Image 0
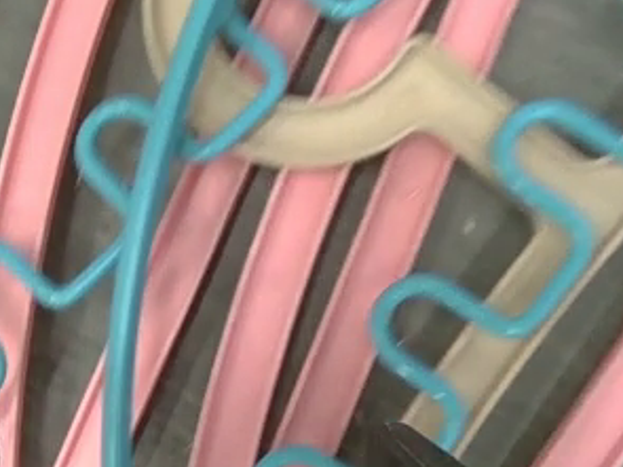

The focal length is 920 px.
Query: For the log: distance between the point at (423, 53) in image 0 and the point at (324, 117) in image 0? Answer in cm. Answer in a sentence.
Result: A straight line from the point at (423, 53) in image 0 to the point at (324, 117) in image 0 would be 2.7cm long.
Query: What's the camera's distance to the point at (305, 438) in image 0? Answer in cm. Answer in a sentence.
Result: The point at (305, 438) in image 0 appears at a camera distance of 22.4cm.
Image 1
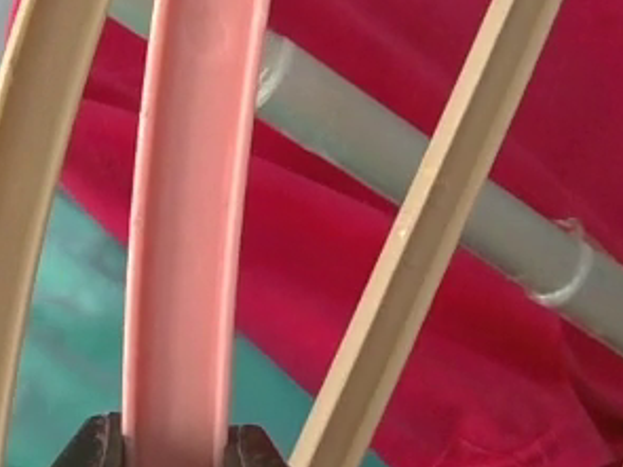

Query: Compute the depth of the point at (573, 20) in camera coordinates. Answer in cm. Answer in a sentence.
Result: The distance between the camera and the point at (573, 20) comes out to 48.5cm.
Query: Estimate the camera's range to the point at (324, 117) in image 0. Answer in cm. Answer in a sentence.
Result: The point at (324, 117) in image 0 has a depth from the camera of 22.4cm.
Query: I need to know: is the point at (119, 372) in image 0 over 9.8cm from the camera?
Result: Yes
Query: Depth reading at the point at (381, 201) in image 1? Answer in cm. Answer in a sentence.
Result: Along the camera's viewing axis, the point at (381, 201) in image 1 is 33.3cm out.
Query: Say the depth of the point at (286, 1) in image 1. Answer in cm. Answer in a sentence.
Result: From the lens, the point at (286, 1) in image 1 is about 36.9cm away.
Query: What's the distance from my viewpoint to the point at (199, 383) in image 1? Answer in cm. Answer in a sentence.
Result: The z-distance from the camera to the point at (199, 383) in image 1 is 12.8cm.
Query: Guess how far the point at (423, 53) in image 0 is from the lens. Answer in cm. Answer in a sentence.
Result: The picture puts the point at (423, 53) in image 0 at a depth of 22.6cm.
